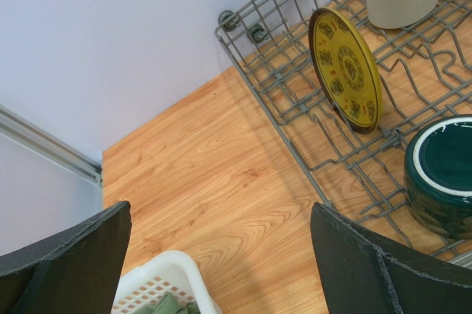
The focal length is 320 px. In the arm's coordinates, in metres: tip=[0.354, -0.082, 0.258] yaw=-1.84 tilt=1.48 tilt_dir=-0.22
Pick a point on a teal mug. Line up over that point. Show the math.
Teal mug: pixel (468, 173)
Where the gripper would land: (342, 307)
Offset right in the image ~ 0.130 m
Offset up in the image ~ 0.068 m
Image right, in the arm's axes = (cos(yaw), sin(yaw)) = (cos(-1.84), sin(-1.84)) = (-0.266, -0.964)
Image up, in the arm's axes = (-sin(yaw), cos(yaw)) = (0.964, -0.266)
Move = offset right * image right + offset up * image up = 0.130 * (-0.266, -0.964) + 0.068 * (0.964, -0.266) = (0.031, -0.143) m
Target = tip + move = (0.354, -0.082) + (0.031, -0.143) = (0.385, -0.225) m
Distance to move = sqrt(0.031**2 + (-0.143)**2) = 0.146 m
Lined up before the move (within 0.02 m)? 0.146 >= 0.02, so no
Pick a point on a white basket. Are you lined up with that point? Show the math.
White basket: pixel (180, 276)
Where the gripper would land: (342, 307)
Offset right in the image ~ -0.143 m
Offset up in the image ~ 0.029 m
Image right, in the arm's axes = (cos(yaw), sin(yaw)) = (cos(-1.84), sin(-1.84)) = (-0.266, -0.964)
Image up, in the arm's axes = (-sin(yaw), cos(yaw)) = (0.964, -0.266)
Move = offset right * image right + offset up * image up = -0.143 * (-0.266, -0.964) + 0.029 * (0.964, -0.266) = (0.066, 0.130) m
Target = tip + move = (0.354, -0.082) + (0.066, 0.130) = (0.420, 0.048) m
Distance to move = sqrt(0.066**2 + 0.130**2) = 0.146 m
Lined up (within 0.02 m)? 0.146 >= 0.02, so no
